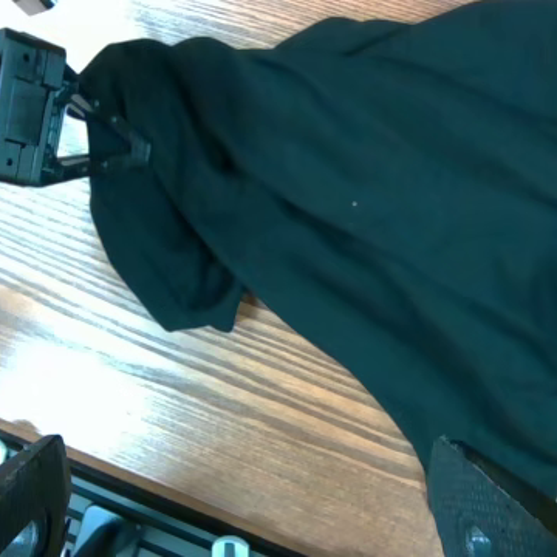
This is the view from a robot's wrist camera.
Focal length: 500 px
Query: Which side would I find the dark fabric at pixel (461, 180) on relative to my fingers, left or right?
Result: Confirmed: right.
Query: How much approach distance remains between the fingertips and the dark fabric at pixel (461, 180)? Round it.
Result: 23 cm forward.
